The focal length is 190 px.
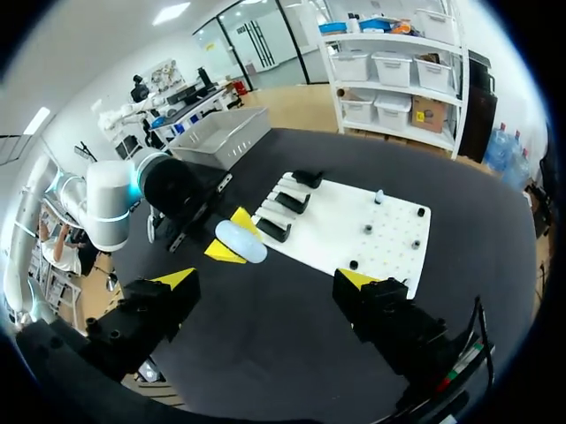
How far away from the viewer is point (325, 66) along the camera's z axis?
117.9 cm

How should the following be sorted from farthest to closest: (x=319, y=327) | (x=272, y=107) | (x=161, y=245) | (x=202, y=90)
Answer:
(x=272, y=107)
(x=202, y=90)
(x=161, y=245)
(x=319, y=327)

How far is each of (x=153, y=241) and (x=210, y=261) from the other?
223 millimetres

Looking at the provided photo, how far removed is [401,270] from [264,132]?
52.0 centimetres

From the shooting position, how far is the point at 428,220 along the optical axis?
0.706ft

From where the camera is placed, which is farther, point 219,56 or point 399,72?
point 219,56

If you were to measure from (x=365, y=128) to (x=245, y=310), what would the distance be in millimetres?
1726

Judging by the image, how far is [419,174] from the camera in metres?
0.28

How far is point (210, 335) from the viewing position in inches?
9.09

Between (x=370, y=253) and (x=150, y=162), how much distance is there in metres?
0.32

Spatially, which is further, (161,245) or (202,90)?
(202,90)

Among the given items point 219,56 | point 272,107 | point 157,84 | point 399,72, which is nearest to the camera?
point 399,72

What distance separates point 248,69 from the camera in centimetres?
349.4

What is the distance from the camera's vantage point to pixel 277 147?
0.49 meters

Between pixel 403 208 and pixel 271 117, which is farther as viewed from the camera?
pixel 271 117

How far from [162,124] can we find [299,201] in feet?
6.75

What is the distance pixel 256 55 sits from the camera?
3.08 m

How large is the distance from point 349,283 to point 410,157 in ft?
1.22

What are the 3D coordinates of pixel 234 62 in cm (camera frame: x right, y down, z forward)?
(-89.3, -345.0, 343.4)

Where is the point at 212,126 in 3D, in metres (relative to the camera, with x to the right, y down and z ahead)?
(-0.256, -0.343, 0.727)

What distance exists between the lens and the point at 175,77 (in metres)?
3.28

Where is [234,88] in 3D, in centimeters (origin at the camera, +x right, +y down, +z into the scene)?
(-86.3, -272.2, 365.6)

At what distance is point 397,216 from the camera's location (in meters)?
0.24
